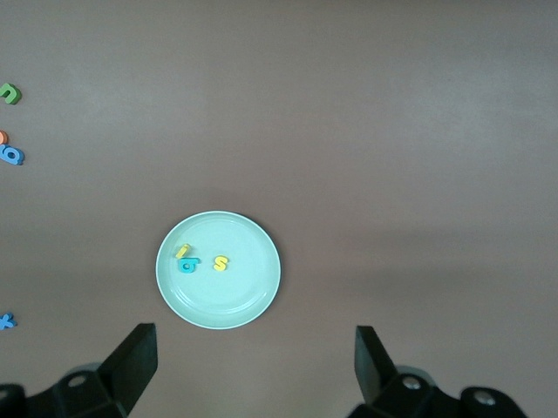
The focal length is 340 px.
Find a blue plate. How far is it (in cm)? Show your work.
Location: (214, 300)
Opposite edges: (156, 269), (280, 269)
Apparent size = 280 - 156 = 124 px
True size ≈ 19.9 cm
Depth = focal length * true size / apparent size = 340 * 19.9 / 124 = 54.6 cm
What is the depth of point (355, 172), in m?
0.545
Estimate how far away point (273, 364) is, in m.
0.597
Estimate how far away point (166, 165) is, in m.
0.535
